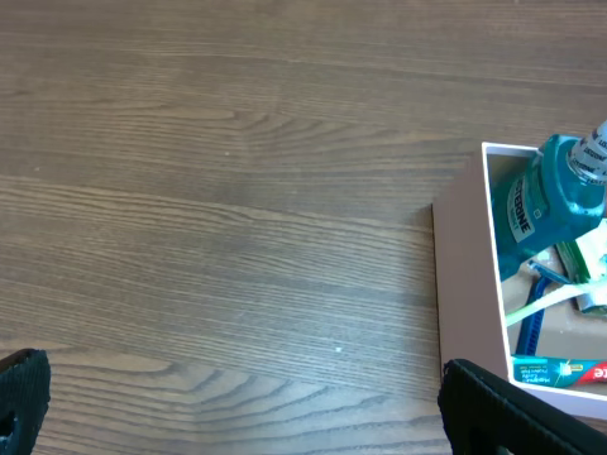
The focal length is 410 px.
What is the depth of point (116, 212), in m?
0.42
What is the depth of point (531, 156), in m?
0.33
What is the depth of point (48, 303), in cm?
38.2
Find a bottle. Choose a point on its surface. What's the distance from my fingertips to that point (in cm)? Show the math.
Where the fingertips would meet: pixel (238, 373), depth ≈ 9.5 cm
Bottle: pixel (549, 200), depth ≈ 28.0 cm
Forward = object depth - fingertip depth = 28.0 - 9.5 = 18.5 cm
Right of the fingertips ≈ 21.2 cm
Down from the fingertips ≈ -5.3 cm
Straight-line distance = √(forward² + right² + down²) = √(18.5² + 21.2² + (-5.3)²) = 28.6 cm
